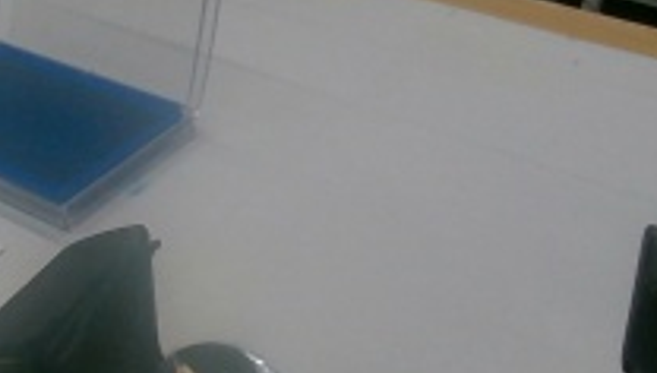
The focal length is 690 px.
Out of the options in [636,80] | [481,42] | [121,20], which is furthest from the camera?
[481,42]

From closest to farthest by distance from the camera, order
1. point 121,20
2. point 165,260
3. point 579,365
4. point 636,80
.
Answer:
point 579,365, point 165,260, point 121,20, point 636,80

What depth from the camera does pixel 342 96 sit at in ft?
1.260

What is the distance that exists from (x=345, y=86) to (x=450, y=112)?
0.061 m

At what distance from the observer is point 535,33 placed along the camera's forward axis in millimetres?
454

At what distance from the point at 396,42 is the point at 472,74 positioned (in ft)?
0.184

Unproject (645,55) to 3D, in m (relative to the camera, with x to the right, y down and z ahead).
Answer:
(0.199, -0.081, 0.436)

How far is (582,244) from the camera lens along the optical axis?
29.2cm

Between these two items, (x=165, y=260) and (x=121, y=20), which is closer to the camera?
(x=165, y=260)

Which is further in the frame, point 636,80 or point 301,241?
point 636,80

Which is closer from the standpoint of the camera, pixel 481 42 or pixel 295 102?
pixel 295 102

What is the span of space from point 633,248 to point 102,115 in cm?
25.1

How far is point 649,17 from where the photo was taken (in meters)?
1.704

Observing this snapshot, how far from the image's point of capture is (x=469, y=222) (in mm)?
302

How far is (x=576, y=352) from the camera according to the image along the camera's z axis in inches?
9.67

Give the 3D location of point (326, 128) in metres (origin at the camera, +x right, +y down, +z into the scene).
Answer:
(-0.001, -0.029, 0.358)

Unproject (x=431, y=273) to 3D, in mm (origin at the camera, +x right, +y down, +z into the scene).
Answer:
(42, 35, 276)

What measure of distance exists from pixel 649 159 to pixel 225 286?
0.732 ft

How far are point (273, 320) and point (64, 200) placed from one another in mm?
103

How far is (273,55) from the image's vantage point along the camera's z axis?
42.0 centimetres

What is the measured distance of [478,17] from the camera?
0.472 meters

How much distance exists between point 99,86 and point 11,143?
0.190 feet

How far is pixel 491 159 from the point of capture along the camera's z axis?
341 millimetres
